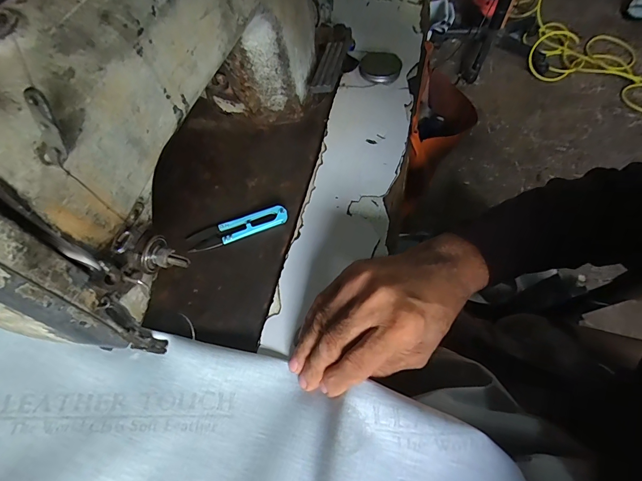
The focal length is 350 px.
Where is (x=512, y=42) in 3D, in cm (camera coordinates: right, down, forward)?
(89.0, -91.9, 164.5)

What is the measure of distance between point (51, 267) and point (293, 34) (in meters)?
0.322

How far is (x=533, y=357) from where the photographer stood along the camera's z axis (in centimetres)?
48.1

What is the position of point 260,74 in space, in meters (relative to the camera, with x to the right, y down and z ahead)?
(-0.063, -0.174, 0.371)

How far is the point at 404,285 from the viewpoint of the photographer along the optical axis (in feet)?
0.830

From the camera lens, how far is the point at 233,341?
0.303m

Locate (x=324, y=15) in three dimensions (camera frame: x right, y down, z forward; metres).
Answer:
(0.005, -0.321, 0.505)

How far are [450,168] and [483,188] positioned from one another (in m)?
0.146

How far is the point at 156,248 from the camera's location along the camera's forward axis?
20.7 centimetres

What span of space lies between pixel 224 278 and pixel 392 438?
0.198 meters

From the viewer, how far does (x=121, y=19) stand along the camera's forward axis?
16.3 centimetres

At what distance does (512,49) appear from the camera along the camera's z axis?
163.7 centimetres

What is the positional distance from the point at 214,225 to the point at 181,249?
0.040 meters

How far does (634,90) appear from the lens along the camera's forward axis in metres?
1.521

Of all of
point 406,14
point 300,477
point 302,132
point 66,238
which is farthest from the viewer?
point 406,14

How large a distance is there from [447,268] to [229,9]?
24.6 cm

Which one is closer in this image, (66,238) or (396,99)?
(66,238)

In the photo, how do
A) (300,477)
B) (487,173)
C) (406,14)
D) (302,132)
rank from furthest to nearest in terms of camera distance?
1. (487,173)
2. (406,14)
3. (302,132)
4. (300,477)

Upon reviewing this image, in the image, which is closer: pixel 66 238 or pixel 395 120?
pixel 66 238

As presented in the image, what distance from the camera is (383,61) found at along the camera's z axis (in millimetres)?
465

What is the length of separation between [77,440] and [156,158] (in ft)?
0.742

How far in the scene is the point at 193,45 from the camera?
0.692ft

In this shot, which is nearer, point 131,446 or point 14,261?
point 14,261
